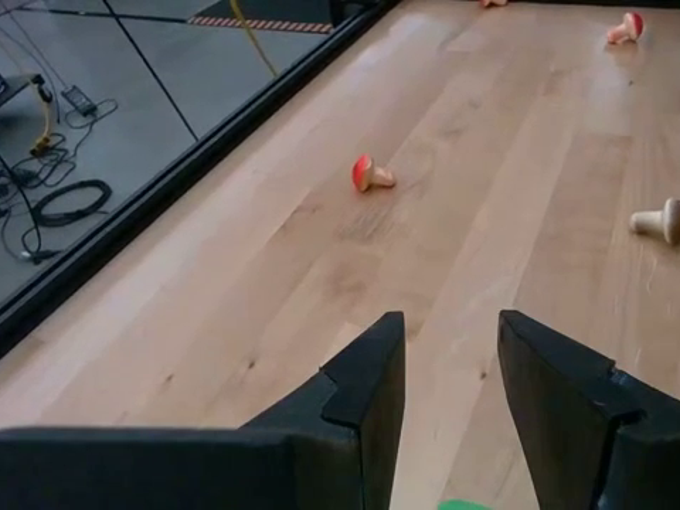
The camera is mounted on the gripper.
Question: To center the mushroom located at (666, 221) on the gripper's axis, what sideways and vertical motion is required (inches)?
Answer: right by 6.1 inches, then down by 0.8 inches

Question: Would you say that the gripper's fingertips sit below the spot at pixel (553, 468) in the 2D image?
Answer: no

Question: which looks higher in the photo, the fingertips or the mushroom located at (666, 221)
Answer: the mushroom located at (666, 221)

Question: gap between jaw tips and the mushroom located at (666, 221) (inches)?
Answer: 9.6 inches

